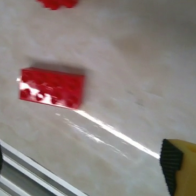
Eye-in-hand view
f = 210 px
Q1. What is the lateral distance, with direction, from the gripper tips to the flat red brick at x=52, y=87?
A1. left: 1.1 inches

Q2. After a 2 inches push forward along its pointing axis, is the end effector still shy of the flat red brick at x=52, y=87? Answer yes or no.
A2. yes

